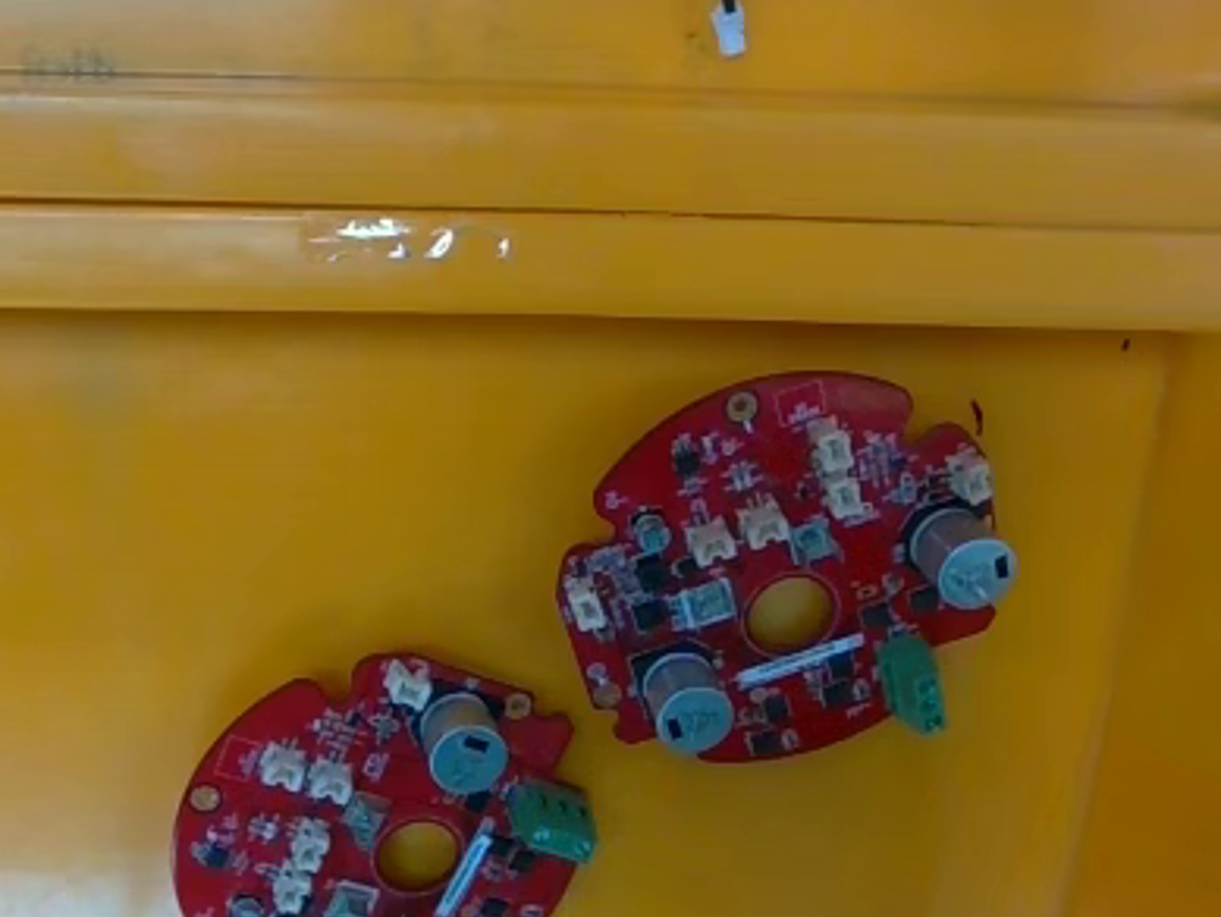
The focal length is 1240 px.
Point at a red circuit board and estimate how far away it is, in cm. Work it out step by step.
Location: (695, 522)
Opposite edges: (562, 573), (910, 564)
Apparent span = √((910 − 562)² + (573 − 564)²) = 348 px
True span ≈ 7.3 cm
Depth = focal length × true span ÷ apparent span = 1240 × 7.3 ÷ 348 = 26.0 cm
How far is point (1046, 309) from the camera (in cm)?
18.7
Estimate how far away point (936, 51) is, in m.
0.237
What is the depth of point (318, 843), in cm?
27.0
